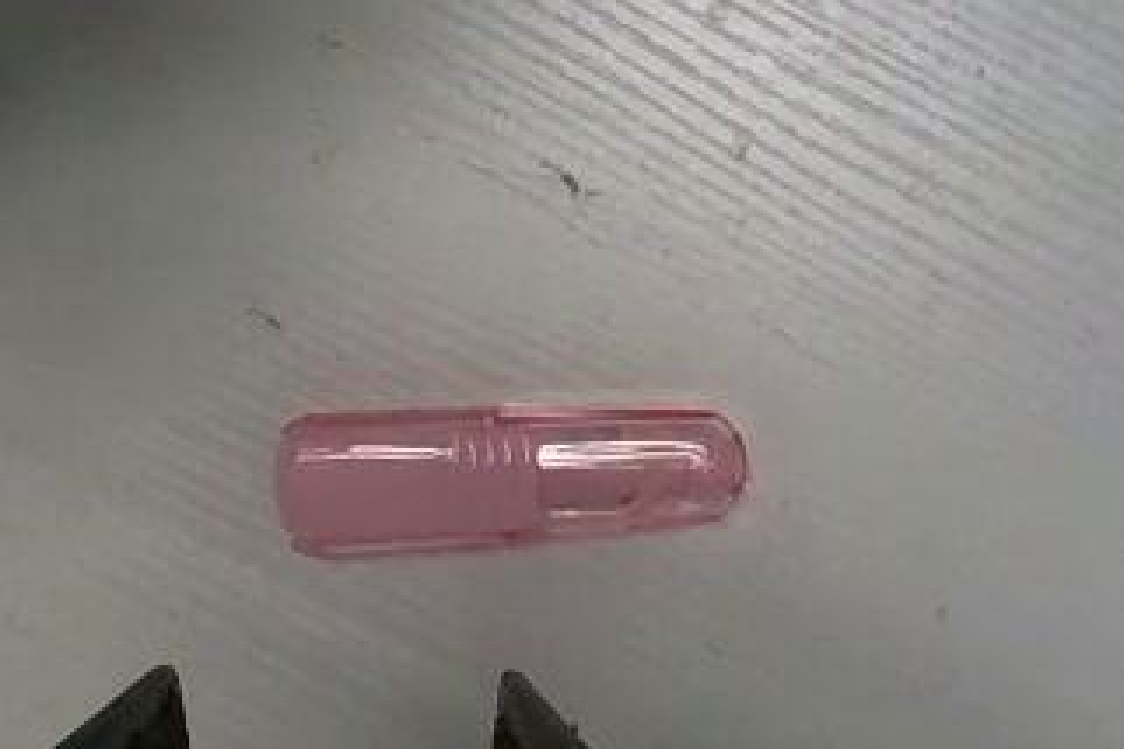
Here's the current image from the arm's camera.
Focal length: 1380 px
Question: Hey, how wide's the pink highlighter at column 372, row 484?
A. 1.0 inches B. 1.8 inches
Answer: A. 1.0 inches

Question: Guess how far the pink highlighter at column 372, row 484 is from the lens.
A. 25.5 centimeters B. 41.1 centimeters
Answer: A. 25.5 centimeters

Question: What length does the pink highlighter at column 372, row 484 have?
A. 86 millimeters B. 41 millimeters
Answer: A. 86 millimeters

